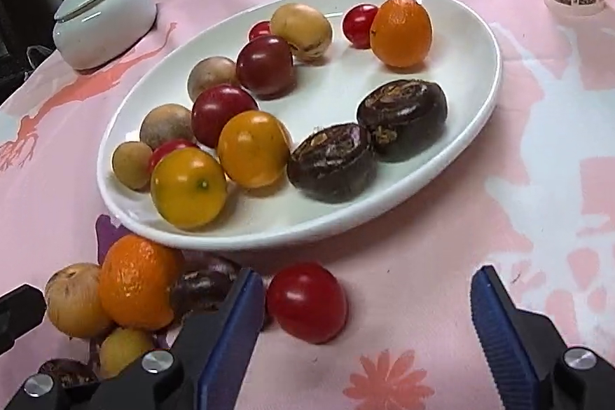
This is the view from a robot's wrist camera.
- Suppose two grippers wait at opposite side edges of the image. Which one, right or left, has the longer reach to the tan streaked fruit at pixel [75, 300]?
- Right.
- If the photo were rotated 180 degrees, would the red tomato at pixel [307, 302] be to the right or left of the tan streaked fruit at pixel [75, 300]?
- Left.
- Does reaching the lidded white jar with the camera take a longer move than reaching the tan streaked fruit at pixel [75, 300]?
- Yes.
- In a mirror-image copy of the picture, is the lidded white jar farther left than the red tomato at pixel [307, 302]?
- No.
